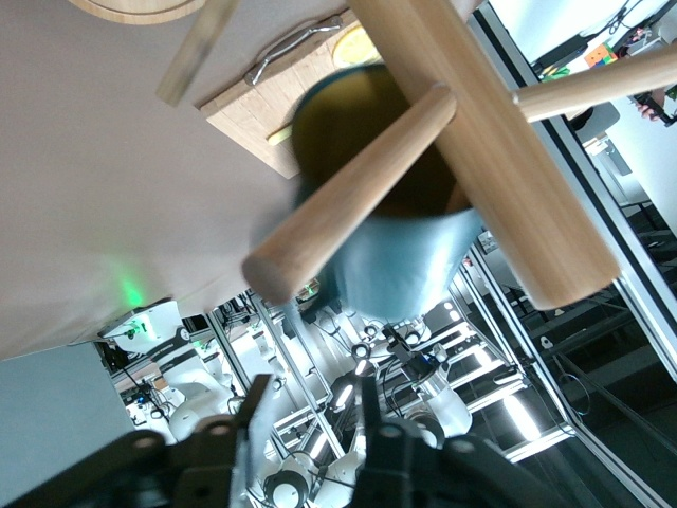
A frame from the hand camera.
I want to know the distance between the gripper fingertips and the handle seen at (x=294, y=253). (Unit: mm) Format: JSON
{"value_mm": 112}
